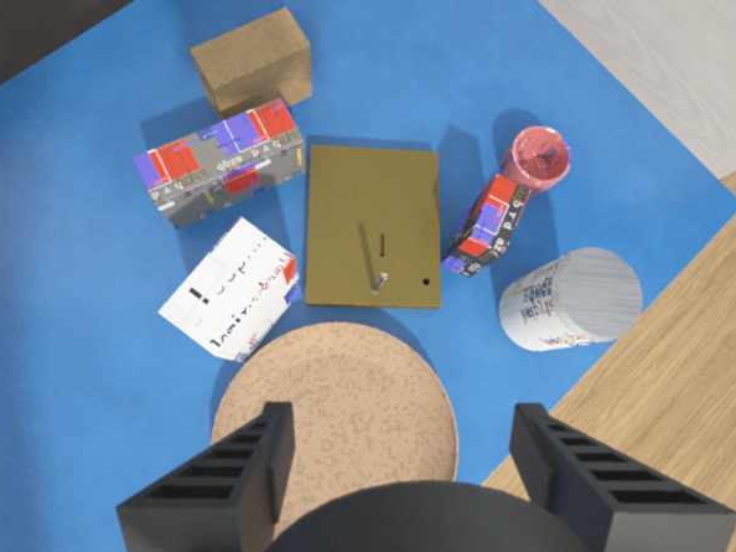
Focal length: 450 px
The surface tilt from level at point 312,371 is 0°.
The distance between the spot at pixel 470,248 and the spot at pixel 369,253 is 4 inches.
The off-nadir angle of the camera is 15°.
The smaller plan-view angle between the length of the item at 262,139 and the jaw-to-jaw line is 28°.
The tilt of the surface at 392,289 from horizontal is 0°.
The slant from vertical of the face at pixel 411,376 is 54°.
